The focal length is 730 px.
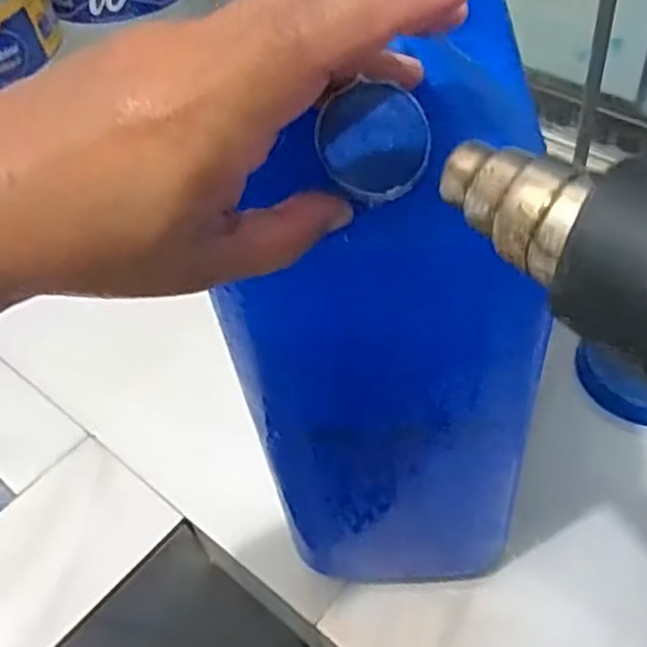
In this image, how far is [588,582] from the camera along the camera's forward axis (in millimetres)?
551

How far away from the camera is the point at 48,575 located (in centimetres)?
61.2

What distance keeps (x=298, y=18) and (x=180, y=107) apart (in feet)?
0.134

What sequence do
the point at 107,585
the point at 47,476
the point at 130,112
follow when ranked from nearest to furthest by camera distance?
1. the point at 130,112
2. the point at 107,585
3. the point at 47,476

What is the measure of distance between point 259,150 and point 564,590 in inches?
18.57

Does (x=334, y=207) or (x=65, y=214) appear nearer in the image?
(x=65, y=214)

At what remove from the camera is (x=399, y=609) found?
0.551m

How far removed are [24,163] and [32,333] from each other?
605 mm

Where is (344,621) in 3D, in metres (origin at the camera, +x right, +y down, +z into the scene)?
(0.017, 0.222, 0.553)

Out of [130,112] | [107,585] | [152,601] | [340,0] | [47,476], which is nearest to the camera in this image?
[340,0]

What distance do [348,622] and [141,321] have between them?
419mm

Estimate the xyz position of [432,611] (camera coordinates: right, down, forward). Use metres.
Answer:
(0.082, 0.214, 0.544)

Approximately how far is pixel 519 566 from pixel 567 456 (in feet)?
0.336

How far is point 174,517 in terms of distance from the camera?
62.9 centimetres

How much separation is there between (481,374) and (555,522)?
28.9 cm

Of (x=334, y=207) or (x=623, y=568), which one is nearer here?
(x=334, y=207)

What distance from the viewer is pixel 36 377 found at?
0.789 meters

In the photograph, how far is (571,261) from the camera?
7.45 inches

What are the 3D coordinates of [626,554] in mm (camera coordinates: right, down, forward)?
(235, 179, 553)

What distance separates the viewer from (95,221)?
0.214 m

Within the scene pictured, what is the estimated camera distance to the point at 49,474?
65.9cm

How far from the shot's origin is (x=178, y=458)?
2.810ft

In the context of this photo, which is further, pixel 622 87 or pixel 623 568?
pixel 622 87
